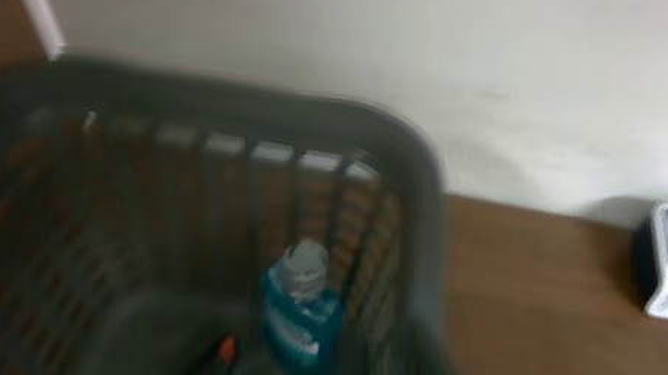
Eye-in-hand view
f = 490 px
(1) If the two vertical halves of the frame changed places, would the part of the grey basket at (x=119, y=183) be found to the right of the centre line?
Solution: Yes
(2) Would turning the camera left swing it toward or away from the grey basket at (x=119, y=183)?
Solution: Toward
